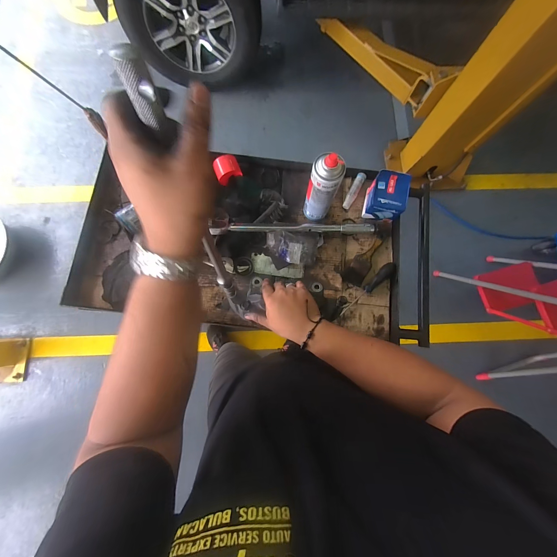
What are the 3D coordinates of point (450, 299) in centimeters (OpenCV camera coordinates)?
(98.2, 11.7, 141.4)

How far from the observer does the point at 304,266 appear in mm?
641

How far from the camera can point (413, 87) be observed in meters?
1.337

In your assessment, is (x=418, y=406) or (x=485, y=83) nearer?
(x=418, y=406)

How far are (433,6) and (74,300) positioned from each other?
7.127 feet

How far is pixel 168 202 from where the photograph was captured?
0.622 ft

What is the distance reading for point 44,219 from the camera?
4.820 ft

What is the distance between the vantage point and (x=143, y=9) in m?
1.230

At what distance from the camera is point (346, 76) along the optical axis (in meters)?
1.596

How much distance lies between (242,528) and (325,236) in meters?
0.579

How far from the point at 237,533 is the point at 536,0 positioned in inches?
61.90

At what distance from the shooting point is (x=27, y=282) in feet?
4.702

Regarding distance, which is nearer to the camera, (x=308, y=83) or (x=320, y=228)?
(x=320, y=228)

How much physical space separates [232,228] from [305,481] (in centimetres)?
50.7

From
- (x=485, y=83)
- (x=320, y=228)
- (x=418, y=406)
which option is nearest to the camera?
(x=418, y=406)

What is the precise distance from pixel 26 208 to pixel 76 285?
136.0 cm

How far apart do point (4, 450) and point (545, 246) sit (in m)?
3.218

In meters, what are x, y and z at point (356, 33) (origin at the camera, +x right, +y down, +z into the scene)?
(0.459, -1.437, 1.424)

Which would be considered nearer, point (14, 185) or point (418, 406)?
point (418, 406)

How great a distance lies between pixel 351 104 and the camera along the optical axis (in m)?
1.655

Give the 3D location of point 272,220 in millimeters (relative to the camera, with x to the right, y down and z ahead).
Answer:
(-15, -154, 645)

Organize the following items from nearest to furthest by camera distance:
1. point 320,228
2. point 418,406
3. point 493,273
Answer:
point 418,406 → point 320,228 → point 493,273

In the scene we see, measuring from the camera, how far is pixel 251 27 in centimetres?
138.8
